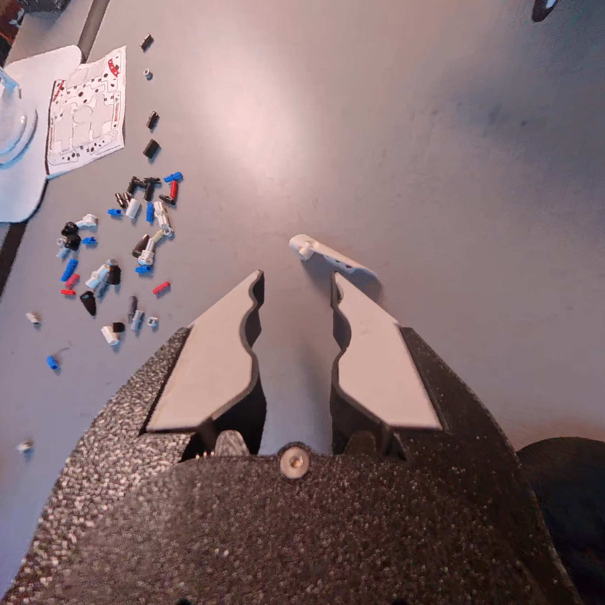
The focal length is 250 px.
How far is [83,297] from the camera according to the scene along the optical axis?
227 mm

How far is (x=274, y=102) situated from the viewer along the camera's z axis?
21.2cm

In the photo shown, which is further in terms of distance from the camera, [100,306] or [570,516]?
[100,306]

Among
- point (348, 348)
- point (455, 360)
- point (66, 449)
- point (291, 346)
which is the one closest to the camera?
point (348, 348)

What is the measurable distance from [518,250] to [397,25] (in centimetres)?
19.3

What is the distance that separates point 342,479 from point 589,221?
0.188 metres

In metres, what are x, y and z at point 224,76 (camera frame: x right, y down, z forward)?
(-0.071, -0.207, 0.233)

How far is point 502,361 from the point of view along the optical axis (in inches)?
5.40

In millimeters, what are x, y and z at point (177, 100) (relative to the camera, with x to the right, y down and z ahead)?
(-121, -195, 245)

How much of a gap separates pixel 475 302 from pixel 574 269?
0.163 feet

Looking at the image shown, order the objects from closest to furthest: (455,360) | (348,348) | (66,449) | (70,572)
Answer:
1. (70,572)
2. (348,348)
3. (455,360)
4. (66,449)

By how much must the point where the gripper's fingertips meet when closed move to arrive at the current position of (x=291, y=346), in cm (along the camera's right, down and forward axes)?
(-0.7, 4.4, 2.0)

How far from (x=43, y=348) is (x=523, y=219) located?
1.300 feet

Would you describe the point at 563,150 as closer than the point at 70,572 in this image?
No

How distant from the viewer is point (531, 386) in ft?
0.432

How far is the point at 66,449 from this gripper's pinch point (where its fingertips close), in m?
0.249

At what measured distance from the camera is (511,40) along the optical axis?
0.543 ft

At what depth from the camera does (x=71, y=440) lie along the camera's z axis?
213mm

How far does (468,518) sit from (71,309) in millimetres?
316

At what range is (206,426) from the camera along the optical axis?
62 mm

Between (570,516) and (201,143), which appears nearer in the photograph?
(570,516)

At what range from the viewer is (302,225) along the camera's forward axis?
186 millimetres

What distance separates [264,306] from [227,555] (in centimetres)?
14.9

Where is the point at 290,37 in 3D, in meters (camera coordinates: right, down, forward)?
(-0.010, -0.229, 0.219)

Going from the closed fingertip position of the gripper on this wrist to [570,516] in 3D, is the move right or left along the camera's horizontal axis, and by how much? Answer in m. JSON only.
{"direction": "right", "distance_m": 0.112}

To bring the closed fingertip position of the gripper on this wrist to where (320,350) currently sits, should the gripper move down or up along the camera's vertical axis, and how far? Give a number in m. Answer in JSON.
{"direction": "down", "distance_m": 0.046}

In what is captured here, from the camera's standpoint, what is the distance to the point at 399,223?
0.166m
